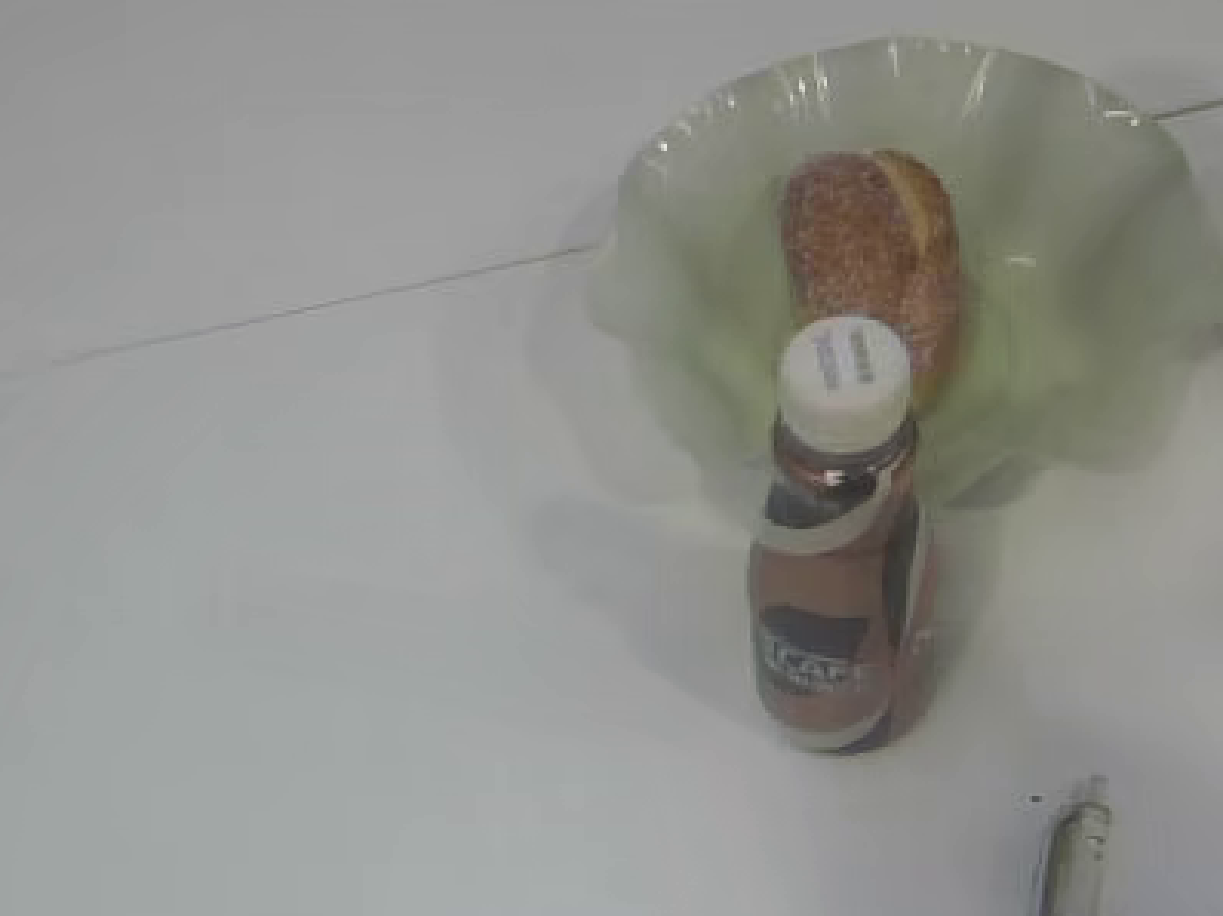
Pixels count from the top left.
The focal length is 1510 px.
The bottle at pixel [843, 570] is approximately 4.7 centimetres in width.
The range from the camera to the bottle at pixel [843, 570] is 40.5 centimetres.
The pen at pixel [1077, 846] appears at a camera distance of 45.8 centimetres.
